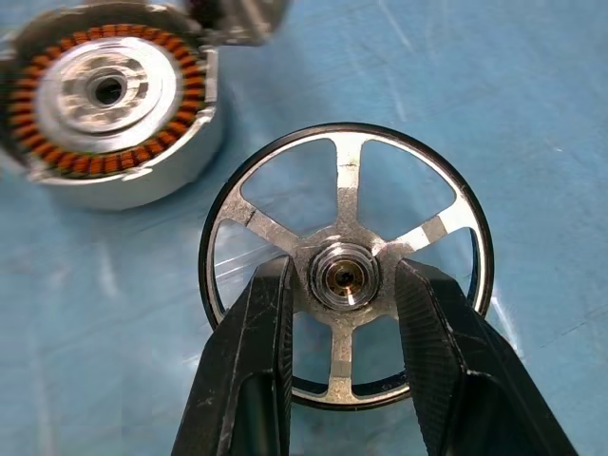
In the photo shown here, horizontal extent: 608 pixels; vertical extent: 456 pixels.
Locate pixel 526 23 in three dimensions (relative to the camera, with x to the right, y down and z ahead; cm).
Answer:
(12.7, -11.5, 20.6)

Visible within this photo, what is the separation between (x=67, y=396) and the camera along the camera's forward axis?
138mm

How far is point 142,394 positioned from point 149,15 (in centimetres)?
15.5

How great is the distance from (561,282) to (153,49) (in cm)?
19.8

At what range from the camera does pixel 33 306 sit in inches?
5.88

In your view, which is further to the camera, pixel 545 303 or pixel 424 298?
pixel 545 303

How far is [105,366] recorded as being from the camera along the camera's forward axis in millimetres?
142

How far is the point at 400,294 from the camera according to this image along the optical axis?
0.089 metres

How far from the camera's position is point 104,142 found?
14.2 centimetres

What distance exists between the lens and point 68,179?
13.8cm

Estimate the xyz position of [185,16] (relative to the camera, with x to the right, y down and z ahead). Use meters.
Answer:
(-0.047, -0.089, 0.154)

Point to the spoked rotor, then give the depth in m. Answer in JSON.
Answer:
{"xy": [347, 203], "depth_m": 0.103}

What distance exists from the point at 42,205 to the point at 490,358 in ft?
0.599

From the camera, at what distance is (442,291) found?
0.076m

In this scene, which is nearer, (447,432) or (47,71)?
(447,432)

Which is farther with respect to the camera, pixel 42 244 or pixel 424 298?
pixel 42 244

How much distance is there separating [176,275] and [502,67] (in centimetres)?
19.3

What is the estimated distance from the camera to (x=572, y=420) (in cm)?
13.5
